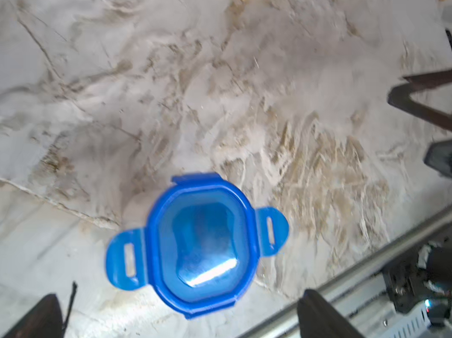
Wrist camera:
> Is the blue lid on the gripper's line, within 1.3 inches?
No.
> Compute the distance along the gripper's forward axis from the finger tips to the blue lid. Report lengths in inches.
3.3 inches.
